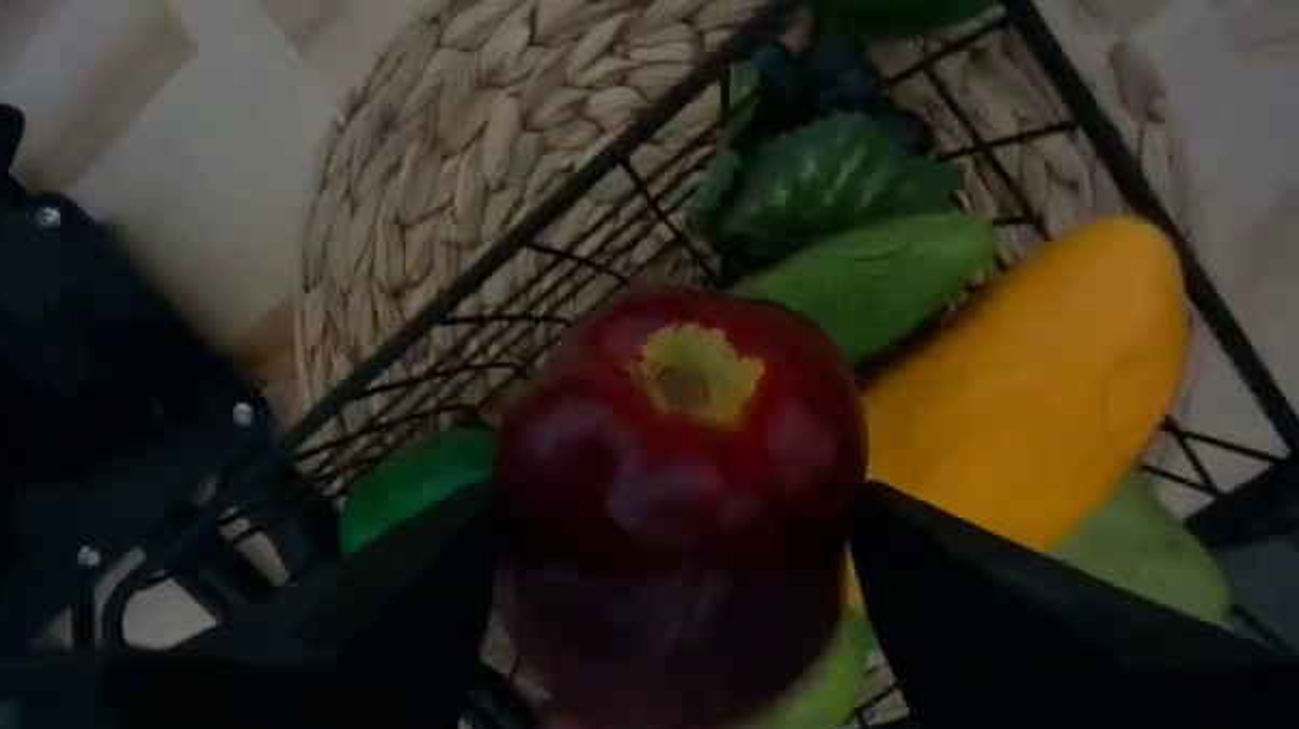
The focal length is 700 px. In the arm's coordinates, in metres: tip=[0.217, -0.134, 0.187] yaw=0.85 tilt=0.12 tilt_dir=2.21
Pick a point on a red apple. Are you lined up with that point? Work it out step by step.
Red apple: at (676, 507)
Going straight down, the gripper lands at: (682, 516)
Offset right in the picture ≈ -0.002 m
Offset up in the picture ≈ 0.007 m
Picture right, in the arm's axes = (cos(yaw), sin(yaw)) = (cos(0.85), sin(0.85)) = (0.660, 0.751)
Picture up, in the arm's axes = (-sin(yaw), cos(yaw)) = (-0.751, 0.660)
Move = offset right × picture right + offset up × picture up = -0.002 × (0.660, 0.751) + 0.007 × (-0.751, 0.660) = (-0.007, 0.003) m
Target = tip + move = (0.217, -0.134) + (-0.007, 0.003) = (0.210, -0.131) m
Distance to move = √((-0.007)² + 0.003²) = 0.008 m
Lined up (within 0.02 m)? 0.008 < 0.02, so yes
